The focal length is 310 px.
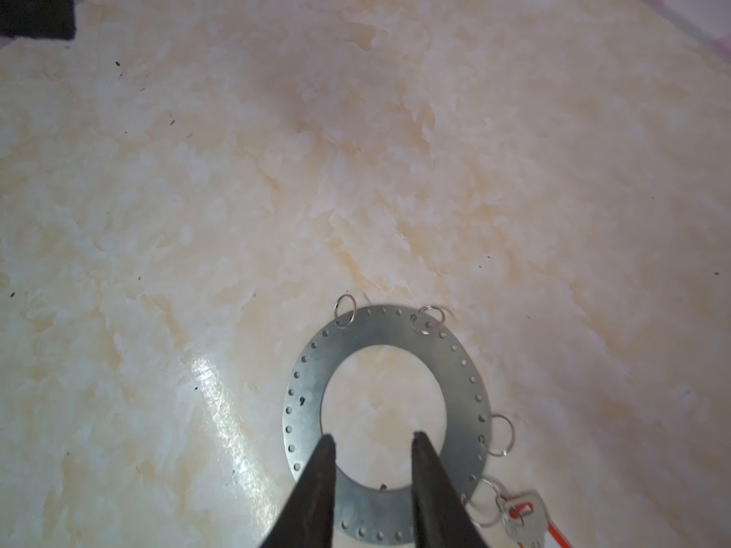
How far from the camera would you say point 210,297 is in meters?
0.25

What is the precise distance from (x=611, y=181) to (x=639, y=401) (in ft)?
0.49

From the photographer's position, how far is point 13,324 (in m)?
0.27

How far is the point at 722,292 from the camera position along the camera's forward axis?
203 mm

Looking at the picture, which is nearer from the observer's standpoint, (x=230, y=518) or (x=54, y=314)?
(x=230, y=518)

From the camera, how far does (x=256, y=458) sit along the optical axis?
213mm

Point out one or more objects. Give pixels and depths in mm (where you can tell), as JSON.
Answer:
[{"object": "keyring", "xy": [307, 379]}, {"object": "red-tagged key", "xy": [525, 517], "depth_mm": 184}]

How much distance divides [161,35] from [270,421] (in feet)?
1.29

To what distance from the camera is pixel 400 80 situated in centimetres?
28.4

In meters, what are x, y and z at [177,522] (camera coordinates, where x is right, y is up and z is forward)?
(-0.126, -0.156, 0.209)

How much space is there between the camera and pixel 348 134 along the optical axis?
0.902ft

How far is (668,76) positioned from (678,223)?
0.417ft

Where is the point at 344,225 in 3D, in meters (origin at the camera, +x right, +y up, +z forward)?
(-0.017, 0.037, 0.252)

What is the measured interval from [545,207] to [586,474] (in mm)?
172

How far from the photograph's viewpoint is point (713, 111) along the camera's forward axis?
0.781ft

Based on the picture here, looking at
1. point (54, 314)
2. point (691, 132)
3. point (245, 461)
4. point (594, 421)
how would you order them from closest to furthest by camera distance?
point (594, 421)
point (245, 461)
point (691, 132)
point (54, 314)

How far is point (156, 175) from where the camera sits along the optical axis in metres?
0.29

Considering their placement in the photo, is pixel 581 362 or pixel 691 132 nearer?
pixel 581 362
